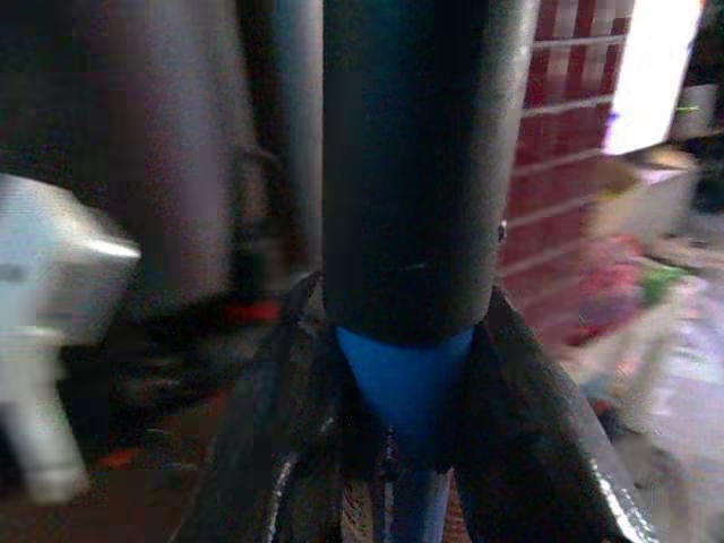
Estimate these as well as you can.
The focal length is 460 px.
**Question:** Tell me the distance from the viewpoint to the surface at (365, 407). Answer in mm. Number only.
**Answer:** 68

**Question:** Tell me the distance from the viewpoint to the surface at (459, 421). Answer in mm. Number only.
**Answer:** 73

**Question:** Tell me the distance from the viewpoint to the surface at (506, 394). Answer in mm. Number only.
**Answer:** 62

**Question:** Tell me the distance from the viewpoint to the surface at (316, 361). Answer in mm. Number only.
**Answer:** 61

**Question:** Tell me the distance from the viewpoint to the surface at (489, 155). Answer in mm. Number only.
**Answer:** 58

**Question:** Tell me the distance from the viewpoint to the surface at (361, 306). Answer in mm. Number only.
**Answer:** 61

